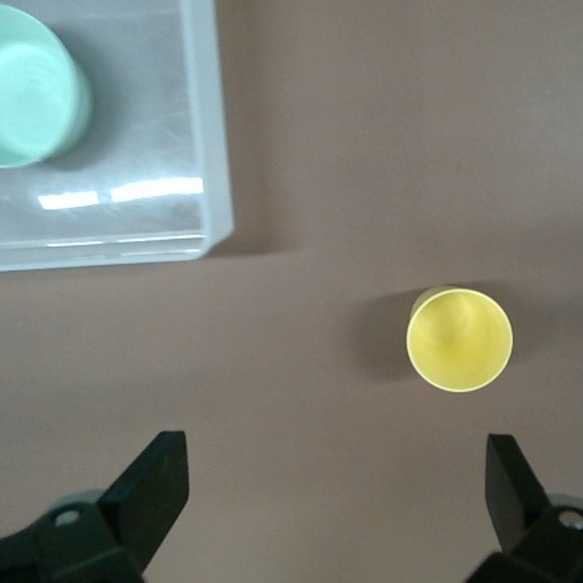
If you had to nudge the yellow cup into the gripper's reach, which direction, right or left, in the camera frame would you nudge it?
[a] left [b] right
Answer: a
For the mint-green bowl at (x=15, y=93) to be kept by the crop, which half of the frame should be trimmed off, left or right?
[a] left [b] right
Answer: b
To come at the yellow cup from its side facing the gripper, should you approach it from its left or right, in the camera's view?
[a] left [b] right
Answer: a
